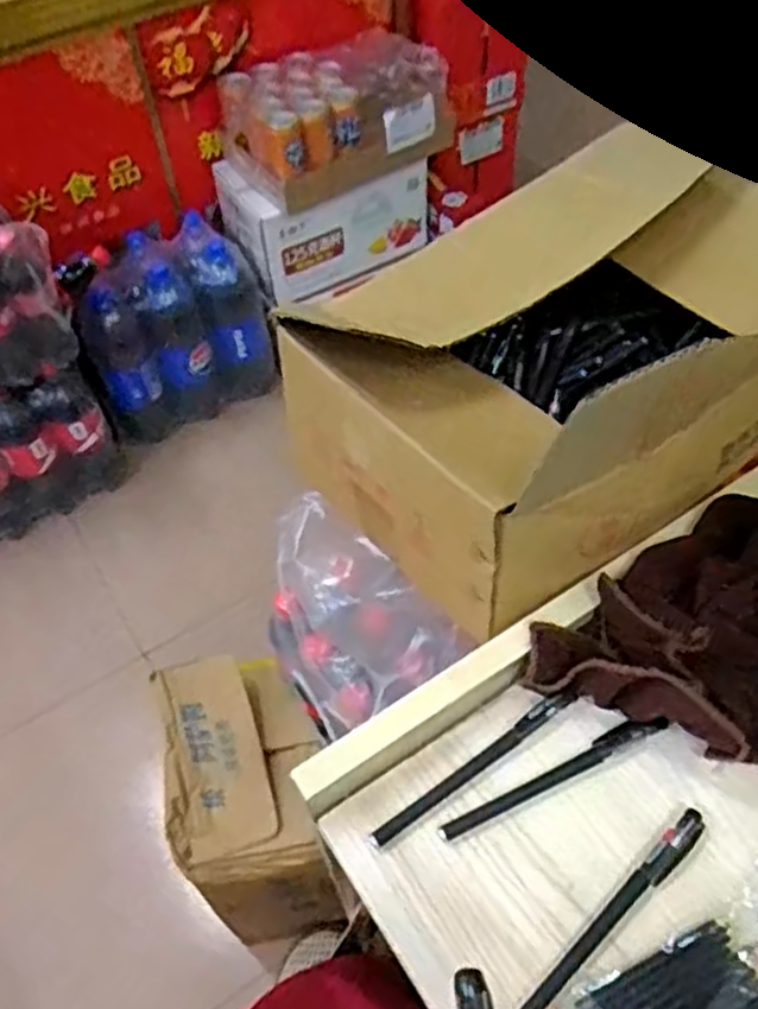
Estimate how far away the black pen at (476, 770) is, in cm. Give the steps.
Edge pixels: (374, 845), (568, 693)
Physical size across the view ≈ 13.7 cm
Apparent size = √((568 − 374)² + (845 − 693)²) = 246 px
Focal length ≈ 810 px
Distance = focal length × physical size / apparent size = 810 × 13.7 / 246 = 45.1 cm
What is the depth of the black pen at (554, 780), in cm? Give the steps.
Edge pixels: (442, 838), (662, 717)
Physical size across the view ≈ 13.9 cm
Apparent size = √((662 − 442)² + (838 − 717)²) = 251 px
Distance = focal length × physical size / apparent size = 810 × 13.9 / 251 = 44.9 cm
